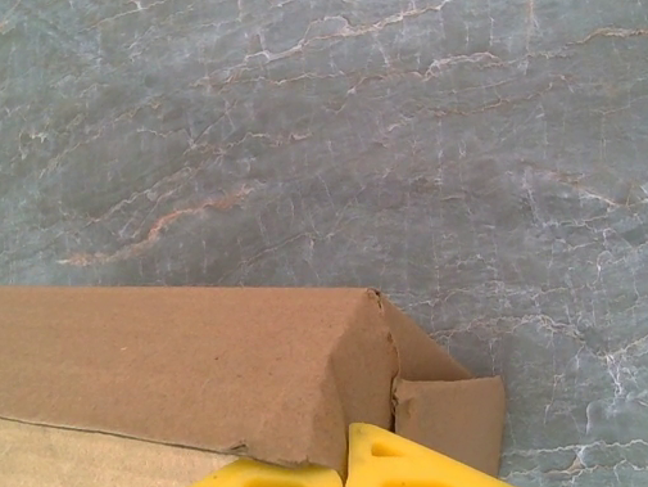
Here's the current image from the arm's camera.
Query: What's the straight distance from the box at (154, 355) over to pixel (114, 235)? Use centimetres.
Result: 29.5 cm
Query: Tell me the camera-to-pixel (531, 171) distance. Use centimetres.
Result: 25.3 cm
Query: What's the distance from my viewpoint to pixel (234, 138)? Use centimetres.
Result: 34.6 cm
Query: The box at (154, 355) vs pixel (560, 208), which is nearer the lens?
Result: The box at (154, 355)
